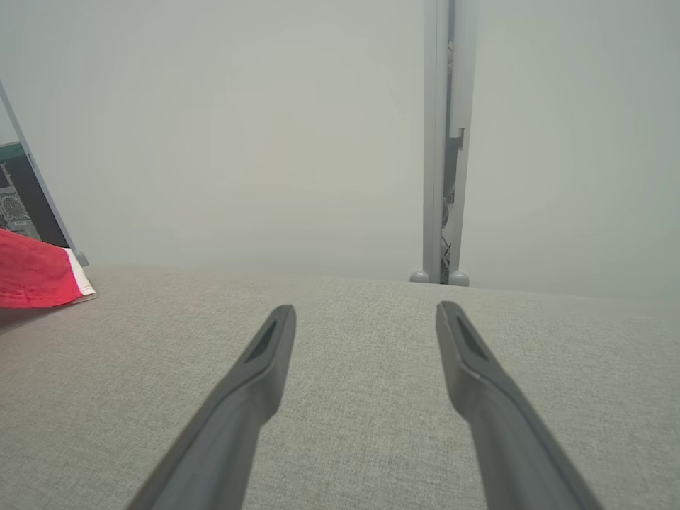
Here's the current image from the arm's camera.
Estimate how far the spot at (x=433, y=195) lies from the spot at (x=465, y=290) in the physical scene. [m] Roughly 0.297 m.
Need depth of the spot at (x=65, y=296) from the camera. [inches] Roughly 16.6 in.
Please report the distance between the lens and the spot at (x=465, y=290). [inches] 14.7 in, roughly.
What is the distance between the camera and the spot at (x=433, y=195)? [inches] Approximately 24.8 in.
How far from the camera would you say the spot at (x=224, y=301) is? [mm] The spot at (x=224, y=301) sits about 391 mm away.
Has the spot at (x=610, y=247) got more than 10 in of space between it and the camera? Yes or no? Yes
